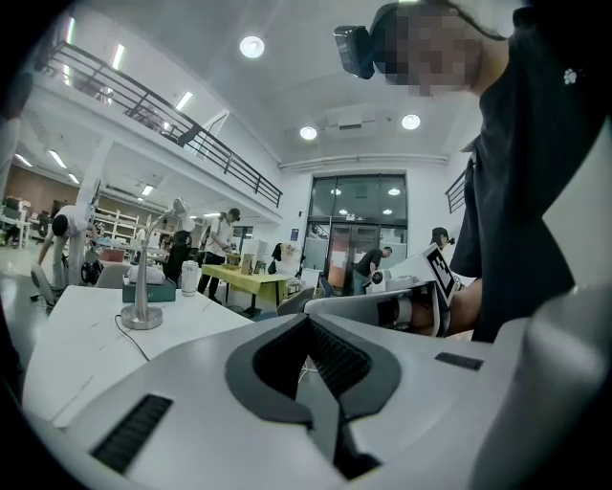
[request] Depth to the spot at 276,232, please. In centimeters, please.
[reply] 544.8 centimeters
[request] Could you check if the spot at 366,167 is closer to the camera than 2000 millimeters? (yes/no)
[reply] no
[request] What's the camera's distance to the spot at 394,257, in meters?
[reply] 4.081 meters
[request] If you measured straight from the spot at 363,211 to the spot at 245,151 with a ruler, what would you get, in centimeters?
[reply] 430.7 centimeters
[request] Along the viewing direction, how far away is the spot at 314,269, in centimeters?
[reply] 497.9 centimeters
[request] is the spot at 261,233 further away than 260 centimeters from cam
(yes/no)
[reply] yes
